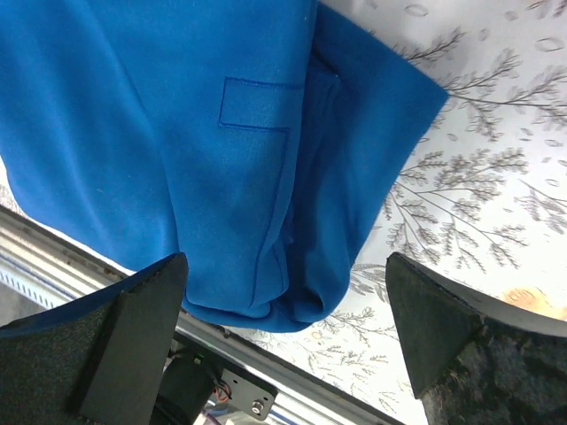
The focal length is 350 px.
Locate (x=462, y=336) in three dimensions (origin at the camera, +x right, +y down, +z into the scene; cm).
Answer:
(4.3, 2.9, 8.3)

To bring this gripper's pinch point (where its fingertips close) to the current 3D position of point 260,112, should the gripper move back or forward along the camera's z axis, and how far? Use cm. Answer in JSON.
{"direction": "forward", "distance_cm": 2.8}

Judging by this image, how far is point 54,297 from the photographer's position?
19.46 inches

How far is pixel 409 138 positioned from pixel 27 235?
1.624 feet

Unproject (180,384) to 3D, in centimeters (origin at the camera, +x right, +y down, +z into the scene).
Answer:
(-11.6, 18.3, 37.5)

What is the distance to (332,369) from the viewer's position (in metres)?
0.346

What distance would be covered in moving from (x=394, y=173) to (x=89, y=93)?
0.663ft

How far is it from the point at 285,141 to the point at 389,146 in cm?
7.0

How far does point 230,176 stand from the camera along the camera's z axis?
19.3 cm

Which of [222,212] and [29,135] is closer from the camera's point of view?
[222,212]

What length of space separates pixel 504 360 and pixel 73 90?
0.261 meters

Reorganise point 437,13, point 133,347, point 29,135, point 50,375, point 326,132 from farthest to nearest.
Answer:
point 29,135 > point 326,132 > point 437,13 > point 133,347 > point 50,375

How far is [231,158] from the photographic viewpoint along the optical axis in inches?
7.47

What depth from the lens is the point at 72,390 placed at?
0.070 meters

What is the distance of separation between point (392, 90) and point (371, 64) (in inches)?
0.76

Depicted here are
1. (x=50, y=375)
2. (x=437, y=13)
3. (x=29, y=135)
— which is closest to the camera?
(x=50, y=375)

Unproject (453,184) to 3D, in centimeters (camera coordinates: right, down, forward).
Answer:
(10.4, -2.0, 21.5)

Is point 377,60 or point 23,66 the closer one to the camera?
point 377,60

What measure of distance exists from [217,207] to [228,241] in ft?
0.068

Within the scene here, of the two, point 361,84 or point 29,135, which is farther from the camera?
point 29,135

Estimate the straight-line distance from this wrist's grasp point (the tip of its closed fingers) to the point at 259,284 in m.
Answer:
0.069

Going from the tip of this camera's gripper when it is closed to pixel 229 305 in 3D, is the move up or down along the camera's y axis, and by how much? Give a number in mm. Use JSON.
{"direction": "down", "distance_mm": 36}

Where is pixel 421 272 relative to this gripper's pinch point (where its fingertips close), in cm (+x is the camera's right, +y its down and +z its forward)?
(4.5, 0.0, -3.5)

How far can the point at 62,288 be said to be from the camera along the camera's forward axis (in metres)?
0.474

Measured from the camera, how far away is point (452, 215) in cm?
22.5

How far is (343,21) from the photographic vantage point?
19.2cm

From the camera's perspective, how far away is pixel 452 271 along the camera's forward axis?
0.798 feet
